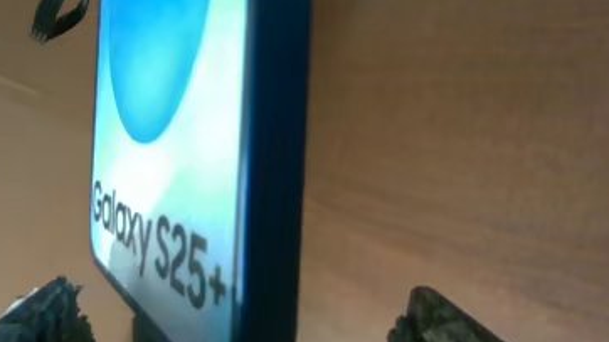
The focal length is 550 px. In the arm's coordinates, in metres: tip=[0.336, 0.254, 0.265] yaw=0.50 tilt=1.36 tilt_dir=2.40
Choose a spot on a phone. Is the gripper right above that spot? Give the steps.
Phone: at (204, 34)
Going straight down, the gripper lands at: (244, 310)
Gap right in the picture ≈ 0.041 m (as if seen from straight overhead; perspective puts the point's pixel left of the landing spot)
Gap up in the picture ≈ 0.012 m
Picture right, in the arm's axes = (cos(yaw), sin(yaw)) = (cos(0.50), sin(0.50)) = (0.878, 0.479)
Picture up, in the arm's axes = (-sin(yaw), cos(yaw)) = (-0.479, 0.878)
Move = gap right × picture right + gap up × picture up = 0.041 × (0.878, 0.479) + 0.012 × (-0.479, 0.878) = (0.030, 0.030) m
Goal = tip + move = (0.336, 0.254) + (0.030, 0.030) = (0.366, 0.284) m
Distance to move = √(0.030² + 0.030²) = 0.042 m
Lined up (within 0.02 m)? 0.042 ≥ 0.02, so no
